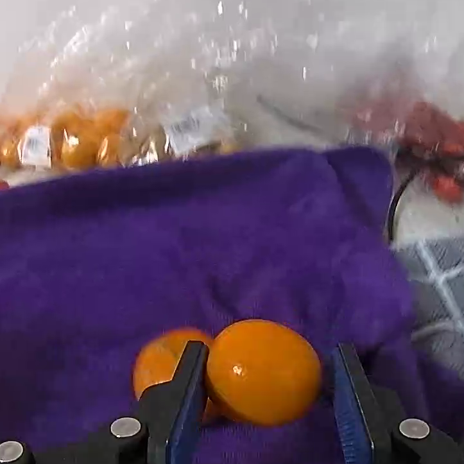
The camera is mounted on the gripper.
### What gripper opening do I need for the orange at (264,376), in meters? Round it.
I'd say 0.03 m.

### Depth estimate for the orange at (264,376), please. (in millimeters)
The camera is 101 mm from the orange at (264,376).

